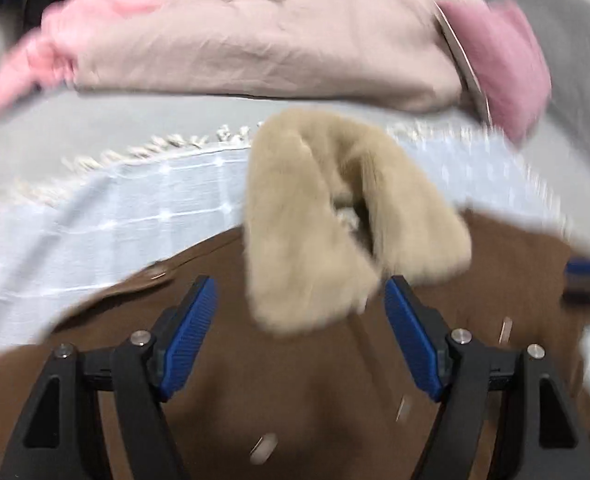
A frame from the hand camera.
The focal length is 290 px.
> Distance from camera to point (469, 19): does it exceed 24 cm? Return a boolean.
True
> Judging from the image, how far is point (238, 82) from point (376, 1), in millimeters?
Approximately 344 mm
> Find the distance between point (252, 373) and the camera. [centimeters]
Approximately 20.8 cm
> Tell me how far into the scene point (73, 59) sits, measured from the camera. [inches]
Approximately 14.1 in
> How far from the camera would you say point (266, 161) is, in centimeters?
Approximately 26.4 cm
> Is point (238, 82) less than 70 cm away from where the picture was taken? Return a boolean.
True
